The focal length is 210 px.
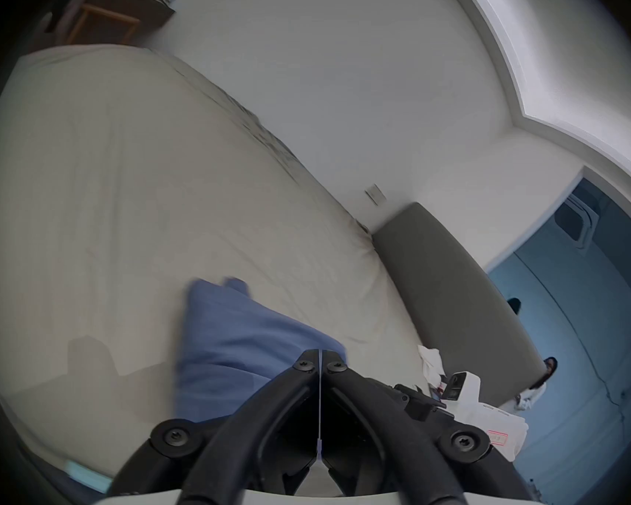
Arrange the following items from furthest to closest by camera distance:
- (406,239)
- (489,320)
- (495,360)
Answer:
1. (406,239)
2. (489,320)
3. (495,360)

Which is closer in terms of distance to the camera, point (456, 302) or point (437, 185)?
point (456, 302)

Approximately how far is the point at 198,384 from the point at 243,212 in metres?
0.348

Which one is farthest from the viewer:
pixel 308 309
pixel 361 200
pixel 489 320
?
pixel 361 200

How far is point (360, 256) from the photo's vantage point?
38.93 inches

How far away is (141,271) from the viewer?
17.4 cm

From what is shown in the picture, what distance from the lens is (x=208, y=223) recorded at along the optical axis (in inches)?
12.15

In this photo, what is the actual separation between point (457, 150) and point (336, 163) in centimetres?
102.6

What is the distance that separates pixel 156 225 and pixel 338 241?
27.65 inches

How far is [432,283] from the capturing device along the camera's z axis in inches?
42.54

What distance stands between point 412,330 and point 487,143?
1.723m

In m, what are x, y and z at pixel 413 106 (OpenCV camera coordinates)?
(0.660, -1.015, 1.118)

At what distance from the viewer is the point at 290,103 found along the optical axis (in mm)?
1082

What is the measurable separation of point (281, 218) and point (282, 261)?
165 millimetres

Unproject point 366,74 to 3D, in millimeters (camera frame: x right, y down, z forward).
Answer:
(302, -1116, 985)

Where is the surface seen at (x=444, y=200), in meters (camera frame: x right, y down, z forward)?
(0.994, -0.406, 1.394)

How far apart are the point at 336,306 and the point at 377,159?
1.245m

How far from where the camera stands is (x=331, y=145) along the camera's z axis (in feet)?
4.206

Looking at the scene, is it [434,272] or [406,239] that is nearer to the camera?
[434,272]

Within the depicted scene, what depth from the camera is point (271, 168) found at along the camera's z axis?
74.4 cm

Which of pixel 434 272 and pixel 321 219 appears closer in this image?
pixel 321 219

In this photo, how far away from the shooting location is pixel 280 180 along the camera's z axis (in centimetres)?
74.3

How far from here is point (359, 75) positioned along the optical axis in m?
0.989
